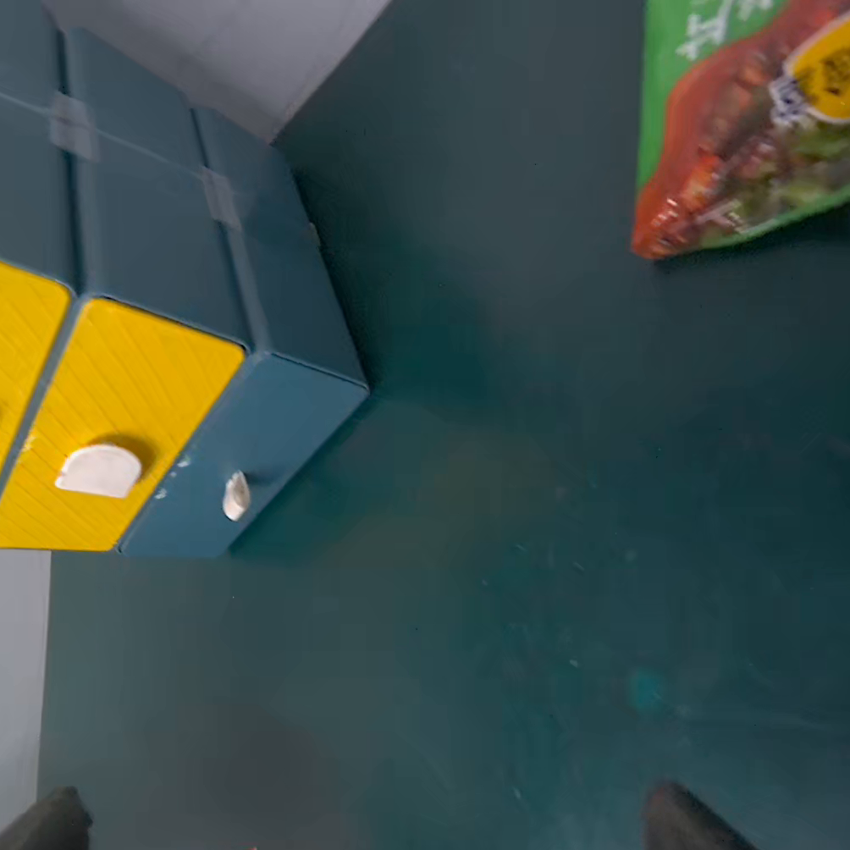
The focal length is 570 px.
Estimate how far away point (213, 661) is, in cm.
40.5
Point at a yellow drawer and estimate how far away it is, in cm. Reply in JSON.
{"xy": [139, 383], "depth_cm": 24.9}
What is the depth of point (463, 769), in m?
0.246
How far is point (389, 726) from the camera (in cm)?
27.8
